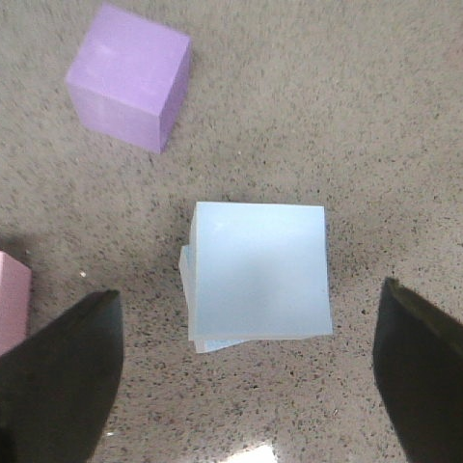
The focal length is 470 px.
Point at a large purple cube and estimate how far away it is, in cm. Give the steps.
Position in the image: (127, 76)
Endpoints: (106, 133), (151, 22)
Size in the image = sqrt((151 - 106)**2 + (133 - 22)**2) = 120 px
True size ~ 8.0 cm
Depth = focal length * true size / size in the image = 470 * 8.0 / 120 = 31.3 cm
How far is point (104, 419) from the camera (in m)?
0.098
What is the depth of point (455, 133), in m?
0.393
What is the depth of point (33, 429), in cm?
7.2
